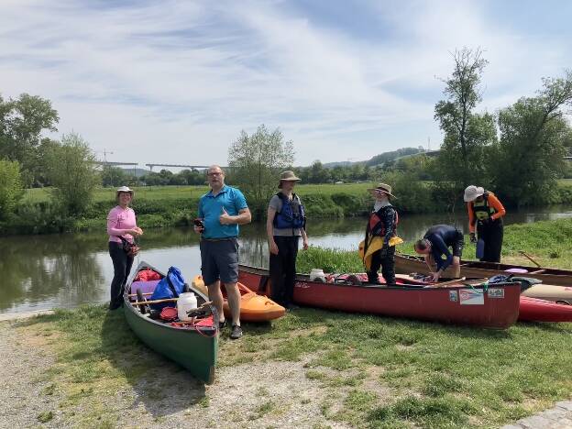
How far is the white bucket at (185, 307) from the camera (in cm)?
523.8
